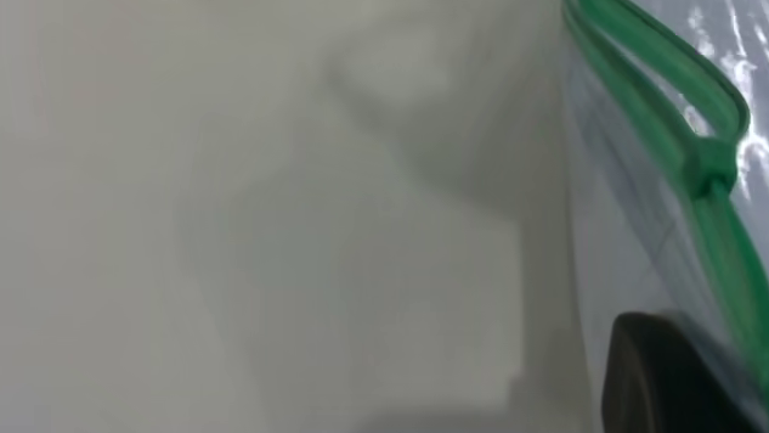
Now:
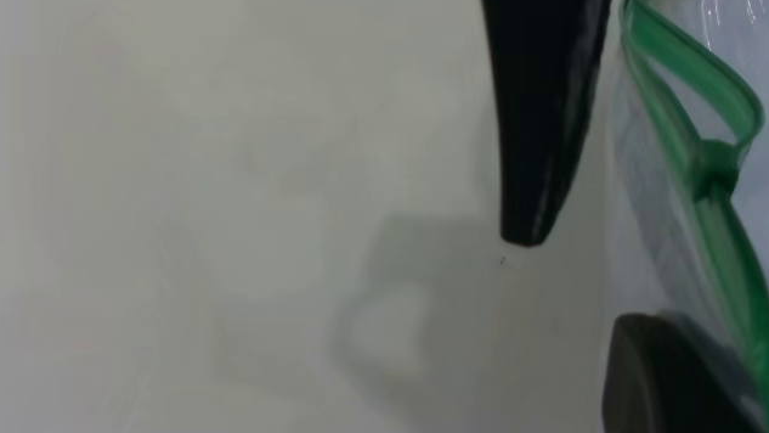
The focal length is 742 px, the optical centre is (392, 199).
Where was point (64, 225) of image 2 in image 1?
[37, 15]
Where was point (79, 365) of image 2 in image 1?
[61, 154]
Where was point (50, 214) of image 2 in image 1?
[21, 3]
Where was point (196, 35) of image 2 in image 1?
out of view
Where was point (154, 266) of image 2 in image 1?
[133, 60]
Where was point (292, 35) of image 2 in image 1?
out of view
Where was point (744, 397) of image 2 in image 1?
on the gripper
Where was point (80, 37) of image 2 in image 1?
out of view
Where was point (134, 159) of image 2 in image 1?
out of view
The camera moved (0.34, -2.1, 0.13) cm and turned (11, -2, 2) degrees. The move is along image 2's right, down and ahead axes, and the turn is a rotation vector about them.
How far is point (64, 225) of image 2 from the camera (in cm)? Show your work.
Same point in image 1: (37, 15)
Lens distortion: small
With the camera's turn undone = (37, 15) rotated by (-11, 2, -2) degrees = (74, 174)
Parallax in y = 174 - 225 = -51 px
Pixels from centre = 174 - 199 = -25 px
Depth = (focal length * move down - pixels from centre * move ahead) / parallax = (742 * (-2.1) - (-25) * 0.13) / (-51) = (-1558.2 - (-3.25)) / (-51) = -1554.95 / (-51) = 30.5 cm
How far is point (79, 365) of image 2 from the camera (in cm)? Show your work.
Same point in image 1: (61, 154)
Lens distortion: small
With the camera's turn undone = (61, 154) rotated by (-11, 2, -2) degrees = (90, 308)
Parallax in y = 308 - 365 = -57 px
Pixels from centre = 308 - 199 = 109 px
Depth = (focal length * move down - pixels from centre * move ahead) / parallax = (742 * (-2.1) - 109 * 0.13) / (-57) = (-1558.2 - 14.17) / (-57) = -1572.37 / (-57) = 27.6 cm
